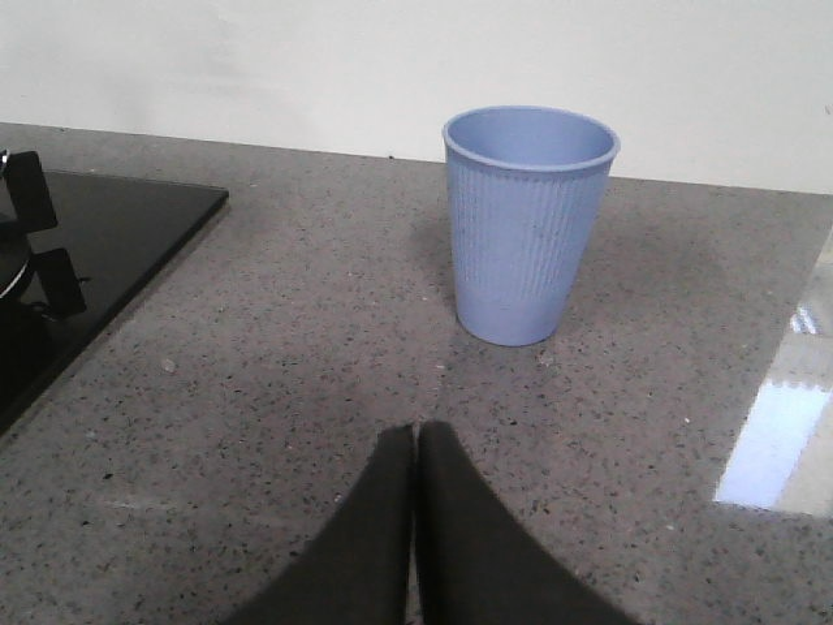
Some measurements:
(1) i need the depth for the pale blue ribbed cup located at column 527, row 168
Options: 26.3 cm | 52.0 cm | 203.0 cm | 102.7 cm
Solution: 26.3 cm
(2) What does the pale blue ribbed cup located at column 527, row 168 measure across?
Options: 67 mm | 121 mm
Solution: 67 mm
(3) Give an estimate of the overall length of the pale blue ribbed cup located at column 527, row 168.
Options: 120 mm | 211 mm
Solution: 120 mm
